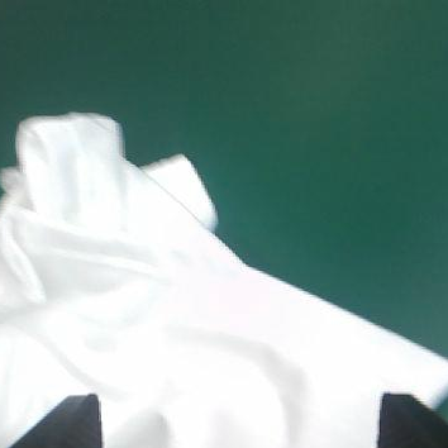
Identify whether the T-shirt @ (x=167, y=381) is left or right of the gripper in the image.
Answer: Left
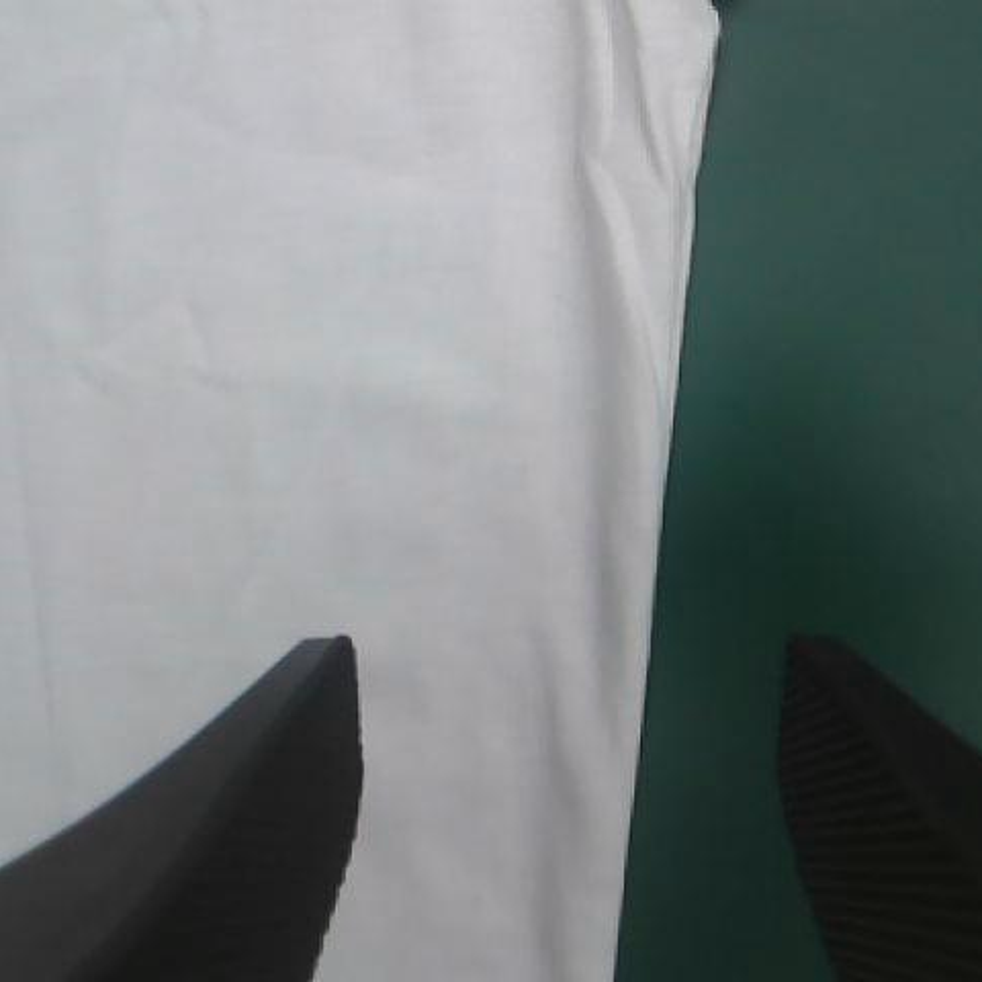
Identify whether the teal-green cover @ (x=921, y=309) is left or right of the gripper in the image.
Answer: Right
